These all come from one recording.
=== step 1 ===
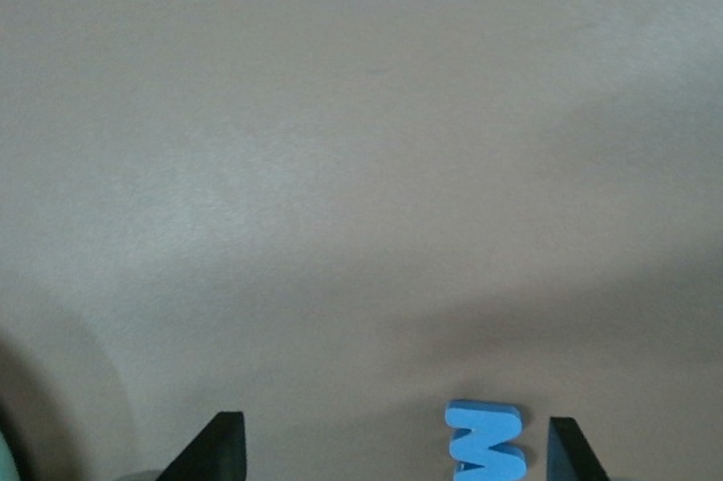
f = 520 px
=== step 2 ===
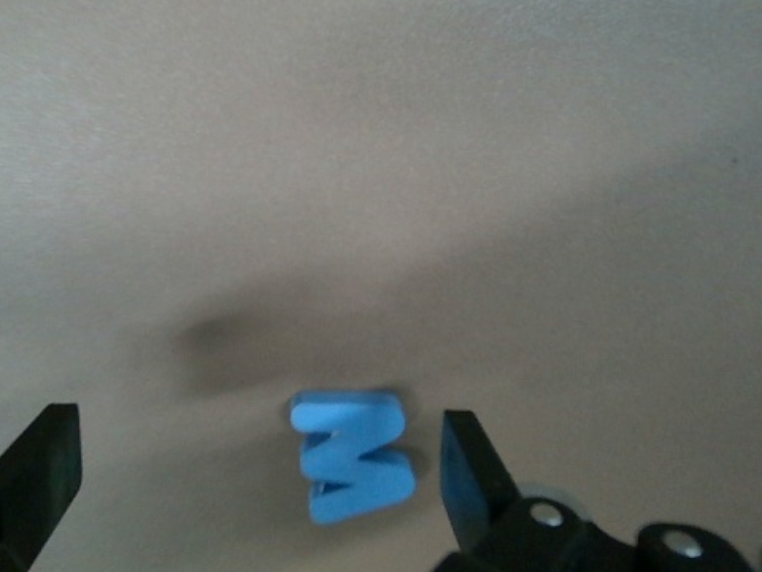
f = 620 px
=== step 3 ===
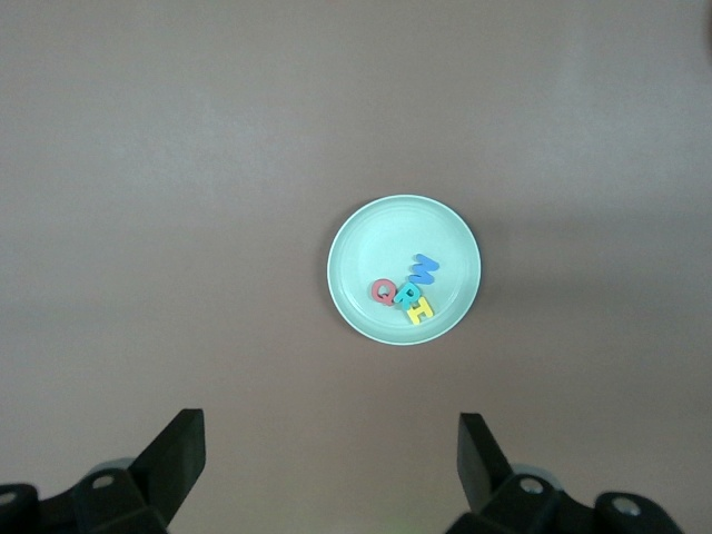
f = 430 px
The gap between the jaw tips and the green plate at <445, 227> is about 43.8 cm.
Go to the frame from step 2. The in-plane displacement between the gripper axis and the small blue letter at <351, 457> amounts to 2.5 cm to the right and 1.0 cm down.
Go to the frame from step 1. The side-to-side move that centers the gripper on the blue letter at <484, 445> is 3.3 cm to the right.
